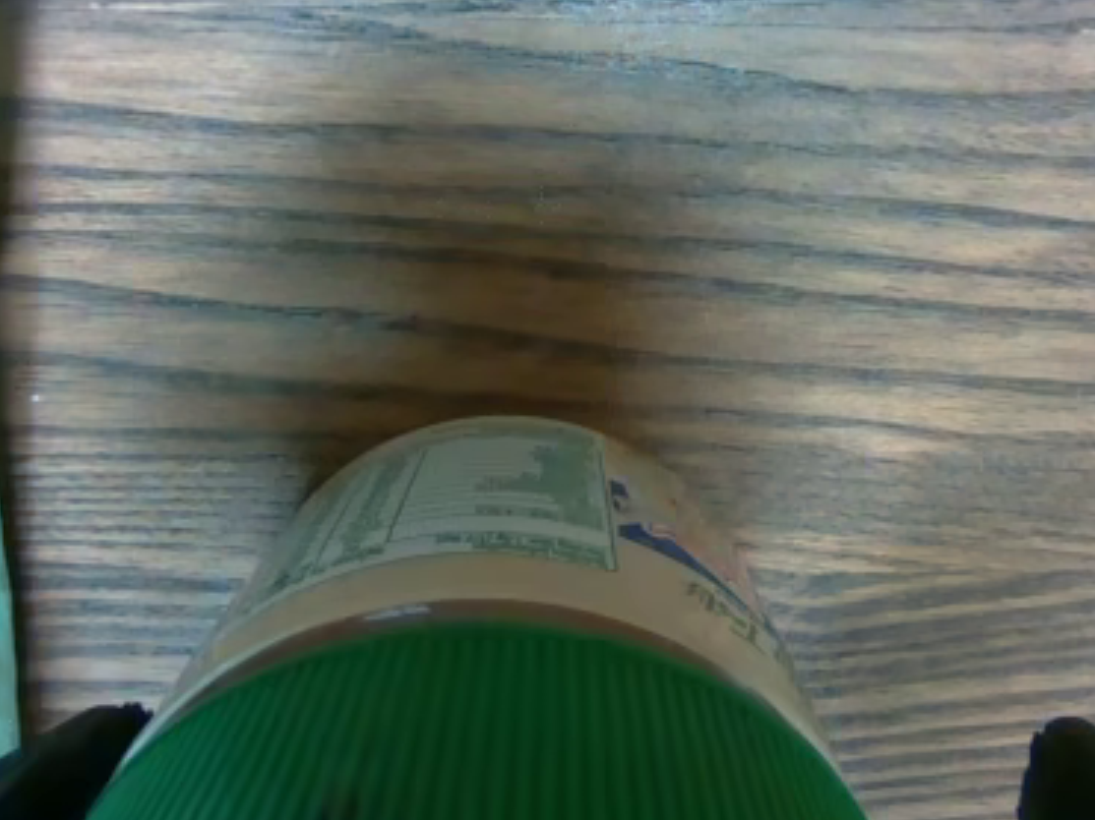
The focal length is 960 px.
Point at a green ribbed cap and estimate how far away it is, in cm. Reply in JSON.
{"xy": [464, 783], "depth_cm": 5.4}
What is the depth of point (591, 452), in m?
0.12
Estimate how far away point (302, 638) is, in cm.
7.0
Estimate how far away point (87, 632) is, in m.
0.13
